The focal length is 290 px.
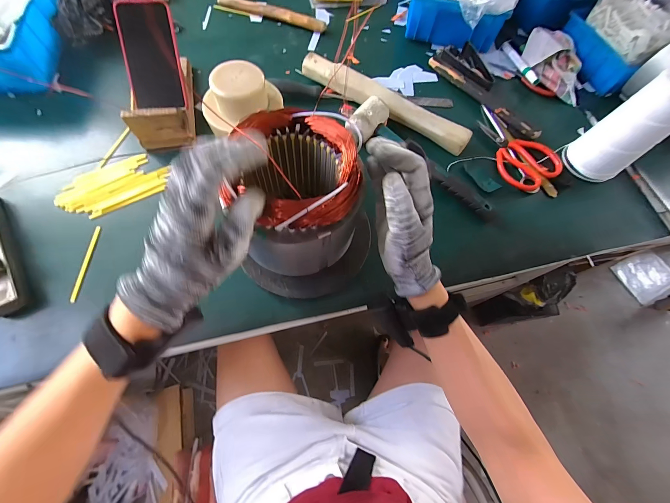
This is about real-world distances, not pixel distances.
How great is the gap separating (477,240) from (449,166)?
0.14 m

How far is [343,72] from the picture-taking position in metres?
0.53

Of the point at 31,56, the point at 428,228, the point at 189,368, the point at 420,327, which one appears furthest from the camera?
the point at 189,368

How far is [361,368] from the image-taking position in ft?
3.32

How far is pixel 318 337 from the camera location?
42.75 inches

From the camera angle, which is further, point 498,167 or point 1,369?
point 498,167

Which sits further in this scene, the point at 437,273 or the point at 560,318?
the point at 560,318

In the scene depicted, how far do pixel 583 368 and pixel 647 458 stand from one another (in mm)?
413

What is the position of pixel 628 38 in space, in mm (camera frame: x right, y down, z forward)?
(524, -380, 518)

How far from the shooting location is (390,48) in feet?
2.01

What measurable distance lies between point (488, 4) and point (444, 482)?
79.6 centimetres

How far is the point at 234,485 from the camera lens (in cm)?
45.4

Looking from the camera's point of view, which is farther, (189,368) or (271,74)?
(189,368)

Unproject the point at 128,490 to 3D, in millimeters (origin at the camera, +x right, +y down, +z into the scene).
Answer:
(-477, 553, 671)

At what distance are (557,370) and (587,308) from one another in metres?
0.29

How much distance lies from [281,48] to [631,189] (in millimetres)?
696

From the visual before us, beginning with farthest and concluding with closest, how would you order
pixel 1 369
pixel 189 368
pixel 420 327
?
pixel 189 368 → pixel 1 369 → pixel 420 327

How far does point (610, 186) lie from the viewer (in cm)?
48.5

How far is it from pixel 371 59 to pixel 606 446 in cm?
152.1

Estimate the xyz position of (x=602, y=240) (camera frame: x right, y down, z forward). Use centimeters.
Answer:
(44.7, -1.8, 48.4)

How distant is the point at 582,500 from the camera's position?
0.823 feet

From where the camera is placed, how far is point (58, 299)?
0.39 metres

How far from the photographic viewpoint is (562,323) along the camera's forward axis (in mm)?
1106
